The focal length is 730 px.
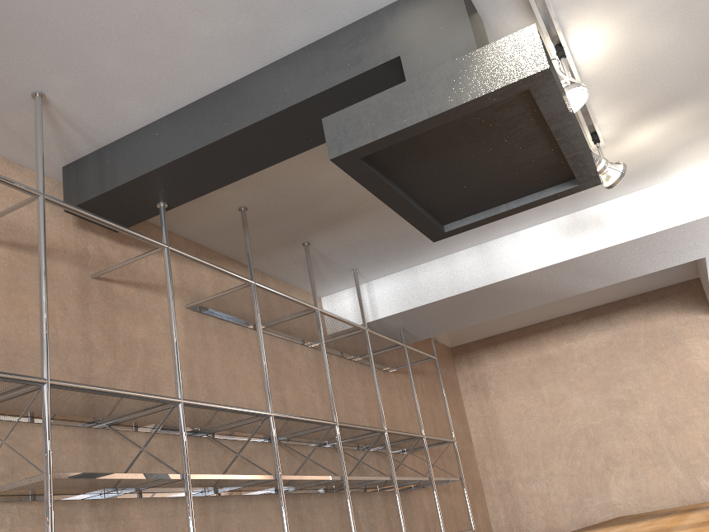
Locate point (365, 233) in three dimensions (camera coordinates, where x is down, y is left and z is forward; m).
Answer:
(-0.17, -0.05, 3.76)

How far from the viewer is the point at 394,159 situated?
197 cm

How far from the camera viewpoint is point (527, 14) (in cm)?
236

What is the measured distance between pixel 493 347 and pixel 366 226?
327 centimetres

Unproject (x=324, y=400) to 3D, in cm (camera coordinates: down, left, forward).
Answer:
(77, 17, 419)

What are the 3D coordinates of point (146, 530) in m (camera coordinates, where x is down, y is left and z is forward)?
(0.96, 0.75, 2.62)

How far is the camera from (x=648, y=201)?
151 inches

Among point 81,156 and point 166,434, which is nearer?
point 81,156

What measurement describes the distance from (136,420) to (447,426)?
3.68 m

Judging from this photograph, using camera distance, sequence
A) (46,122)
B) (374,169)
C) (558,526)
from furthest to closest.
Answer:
(558,526)
(46,122)
(374,169)

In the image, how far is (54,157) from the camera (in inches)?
103

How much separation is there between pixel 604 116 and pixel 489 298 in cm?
155

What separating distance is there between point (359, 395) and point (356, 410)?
13cm

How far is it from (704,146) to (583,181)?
162 centimetres

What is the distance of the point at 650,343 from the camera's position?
19.7 feet

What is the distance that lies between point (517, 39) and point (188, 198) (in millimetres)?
1433

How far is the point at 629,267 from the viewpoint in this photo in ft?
14.0

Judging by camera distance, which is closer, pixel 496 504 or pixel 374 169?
pixel 374 169

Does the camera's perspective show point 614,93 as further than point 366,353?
No

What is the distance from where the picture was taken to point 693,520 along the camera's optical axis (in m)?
2.00

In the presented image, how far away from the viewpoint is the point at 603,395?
19.9ft

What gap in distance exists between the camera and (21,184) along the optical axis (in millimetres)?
2087

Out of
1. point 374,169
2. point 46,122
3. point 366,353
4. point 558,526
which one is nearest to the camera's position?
point 374,169
